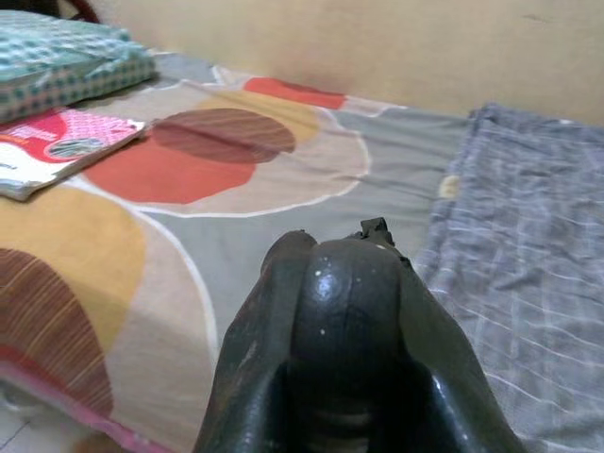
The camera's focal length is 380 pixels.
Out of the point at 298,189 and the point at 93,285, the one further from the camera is the point at 298,189.
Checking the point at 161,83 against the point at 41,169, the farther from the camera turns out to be the point at 161,83.
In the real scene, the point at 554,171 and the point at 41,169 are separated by 882 mm, point to point.
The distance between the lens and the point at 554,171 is 733 mm.
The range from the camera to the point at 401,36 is 944 mm.
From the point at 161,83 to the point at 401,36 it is 603 mm.
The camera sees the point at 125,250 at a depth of 486 mm.
